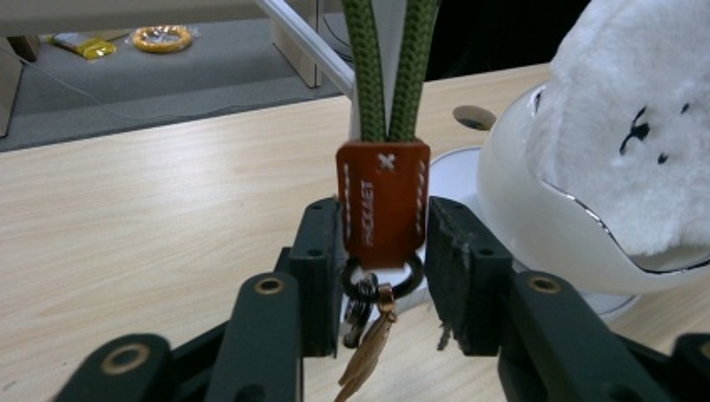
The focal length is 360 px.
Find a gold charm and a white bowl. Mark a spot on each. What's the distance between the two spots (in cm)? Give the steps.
Gold charm: at (365, 357), depth ≈ 9.4 cm
White bowl: at (553, 233), depth ≈ 18.1 cm
Difference in the image plane ≈ 10.0 cm
Depth difference = 18.1 - 9.4 = 8.7 cm
Distance = √(difference in the image plane² + depth difference²) = √(10.0² + 8.7²) = 13.3 cm
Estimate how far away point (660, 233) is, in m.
0.197
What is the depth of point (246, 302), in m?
0.063
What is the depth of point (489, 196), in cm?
21.5
